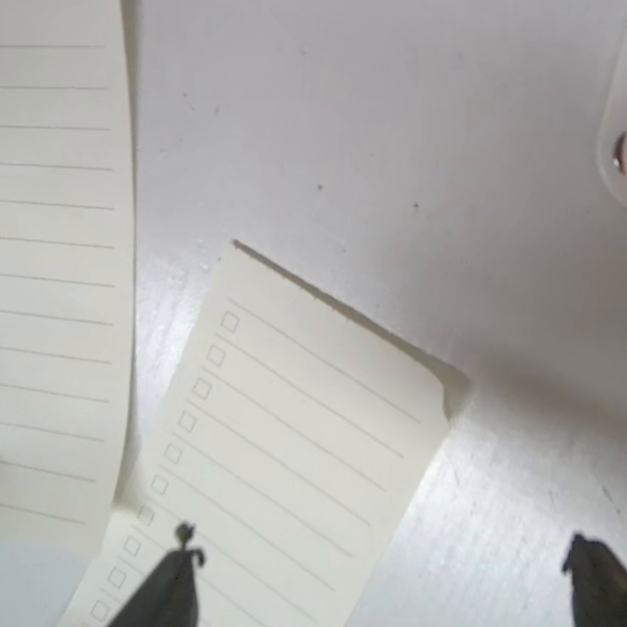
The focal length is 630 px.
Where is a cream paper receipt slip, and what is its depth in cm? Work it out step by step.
Position in the image: (294, 438)
Edge pixels: (126, 483), (359, 593)
Size in the image = √((359 - 126)² + (593 - 483)²) = 258 px
Real size ≈ 7.1 cm
Distance = focal length · real size / size in the image = 630 · 7.1 / 258 = 17.3 cm
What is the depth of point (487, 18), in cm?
14.9
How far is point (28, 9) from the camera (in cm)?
17.3
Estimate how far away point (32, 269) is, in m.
0.181
